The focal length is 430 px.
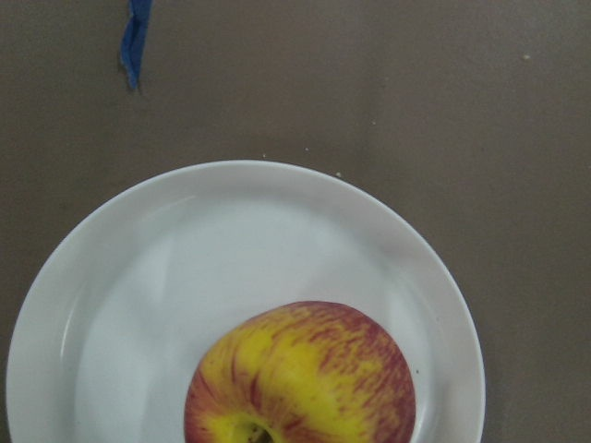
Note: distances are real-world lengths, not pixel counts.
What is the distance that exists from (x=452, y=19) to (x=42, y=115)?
0.17 metres

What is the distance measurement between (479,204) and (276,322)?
98 mm

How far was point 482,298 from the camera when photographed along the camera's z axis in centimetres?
18.1

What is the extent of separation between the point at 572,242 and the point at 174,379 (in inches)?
6.94

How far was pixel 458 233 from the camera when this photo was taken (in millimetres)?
180

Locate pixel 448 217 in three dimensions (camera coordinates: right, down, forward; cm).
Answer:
(6.4, -0.3, 17.9)

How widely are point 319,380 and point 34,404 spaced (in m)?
0.12

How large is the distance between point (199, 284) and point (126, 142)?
6.6 centimetres

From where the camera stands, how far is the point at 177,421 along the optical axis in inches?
7.02

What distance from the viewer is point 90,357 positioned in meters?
0.17

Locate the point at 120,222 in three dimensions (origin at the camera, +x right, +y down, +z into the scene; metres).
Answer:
(-0.067, 0.000, 0.164)

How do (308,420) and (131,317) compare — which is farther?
(131,317)

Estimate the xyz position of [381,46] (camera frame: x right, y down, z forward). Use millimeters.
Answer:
(35, -73, 175)

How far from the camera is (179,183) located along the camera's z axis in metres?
0.16

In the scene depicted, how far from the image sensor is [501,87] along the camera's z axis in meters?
0.18

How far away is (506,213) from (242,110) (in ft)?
0.39

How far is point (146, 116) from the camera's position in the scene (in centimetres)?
17.6

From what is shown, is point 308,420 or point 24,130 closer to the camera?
point 308,420

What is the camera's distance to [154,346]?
17.6 cm

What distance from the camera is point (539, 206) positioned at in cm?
18.0

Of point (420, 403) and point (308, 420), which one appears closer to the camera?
point (308, 420)
